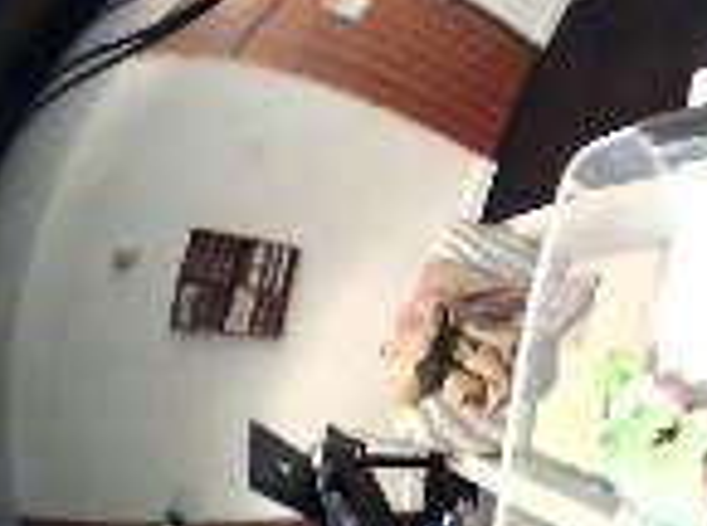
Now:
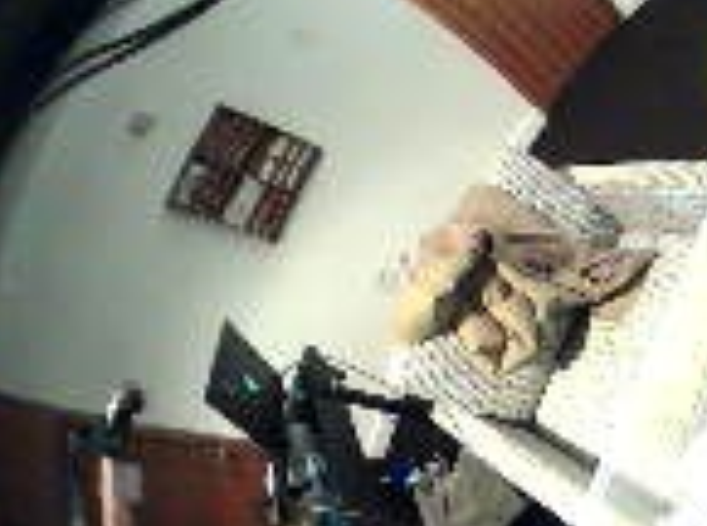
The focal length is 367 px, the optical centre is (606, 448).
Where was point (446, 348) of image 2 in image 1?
[437, 404]
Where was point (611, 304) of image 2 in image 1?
[572, 331]
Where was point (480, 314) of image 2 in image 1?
[457, 369]
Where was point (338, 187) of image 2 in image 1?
[323, 279]
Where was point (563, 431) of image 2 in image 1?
[558, 453]
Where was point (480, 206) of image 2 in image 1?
[434, 280]
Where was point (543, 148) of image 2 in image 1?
[498, 194]
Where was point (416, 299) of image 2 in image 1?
[404, 368]
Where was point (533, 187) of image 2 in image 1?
[478, 249]
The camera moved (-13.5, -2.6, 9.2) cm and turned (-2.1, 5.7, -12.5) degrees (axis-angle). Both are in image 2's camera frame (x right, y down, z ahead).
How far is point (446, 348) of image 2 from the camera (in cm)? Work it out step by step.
Match in image 1: (437, 404)
Lens distortion: too large to triangulate
Depth by eye ≈ 77.7 cm
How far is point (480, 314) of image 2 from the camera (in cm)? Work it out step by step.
Match in image 1: (457, 369)
Lens distortion: too large to triangulate
Depth by eye ≈ 75.4 cm
